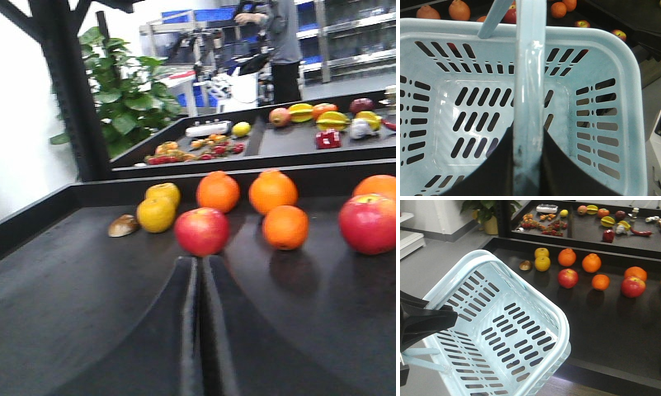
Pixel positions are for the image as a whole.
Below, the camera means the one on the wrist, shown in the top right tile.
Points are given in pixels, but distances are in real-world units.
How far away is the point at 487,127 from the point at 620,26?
79.6 centimetres

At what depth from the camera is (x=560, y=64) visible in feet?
0.895

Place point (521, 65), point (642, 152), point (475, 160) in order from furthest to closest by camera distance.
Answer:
point (475, 160) → point (642, 152) → point (521, 65)

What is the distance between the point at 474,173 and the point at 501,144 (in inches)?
0.78

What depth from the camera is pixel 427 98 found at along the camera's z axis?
0.302 meters

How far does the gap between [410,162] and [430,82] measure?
0.113 metres

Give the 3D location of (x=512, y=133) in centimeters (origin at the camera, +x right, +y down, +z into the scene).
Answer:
(-0.6, 2.0, 9.5)

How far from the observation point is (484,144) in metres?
0.314

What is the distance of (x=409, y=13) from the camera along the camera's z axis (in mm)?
775

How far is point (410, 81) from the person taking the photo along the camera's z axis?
0.846 feet

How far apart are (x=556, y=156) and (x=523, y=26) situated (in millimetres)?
61

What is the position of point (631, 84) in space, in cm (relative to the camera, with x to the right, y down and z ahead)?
(10.4, -0.6, 19.9)

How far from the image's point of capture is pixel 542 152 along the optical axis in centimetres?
8.5

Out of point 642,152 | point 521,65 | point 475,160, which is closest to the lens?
point 521,65

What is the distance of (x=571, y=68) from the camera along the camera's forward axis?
278mm

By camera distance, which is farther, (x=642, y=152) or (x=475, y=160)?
(x=475, y=160)

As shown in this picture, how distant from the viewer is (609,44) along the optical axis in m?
0.205

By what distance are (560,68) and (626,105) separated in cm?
10.7

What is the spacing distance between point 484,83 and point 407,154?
0.142 m

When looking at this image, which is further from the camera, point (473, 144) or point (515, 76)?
point (473, 144)

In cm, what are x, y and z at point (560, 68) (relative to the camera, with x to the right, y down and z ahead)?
(5.0, -3.1, 28.6)

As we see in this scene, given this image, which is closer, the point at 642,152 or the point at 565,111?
the point at 642,152

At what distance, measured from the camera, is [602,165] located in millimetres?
248
